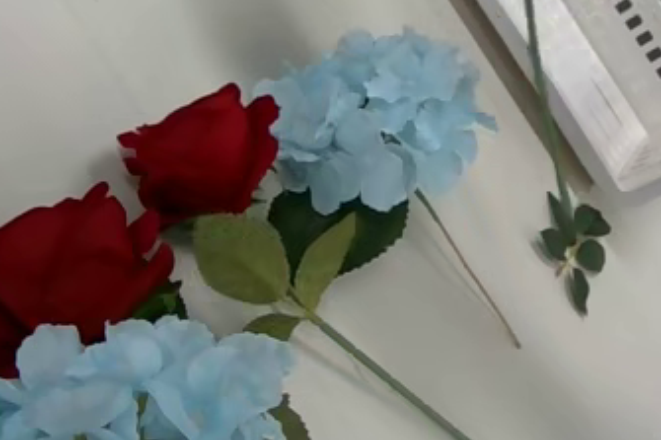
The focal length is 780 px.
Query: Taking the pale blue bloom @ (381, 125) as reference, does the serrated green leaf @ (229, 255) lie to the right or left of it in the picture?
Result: Left
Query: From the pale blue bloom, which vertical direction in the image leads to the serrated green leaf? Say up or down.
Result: Down
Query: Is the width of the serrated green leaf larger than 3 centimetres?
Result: Yep
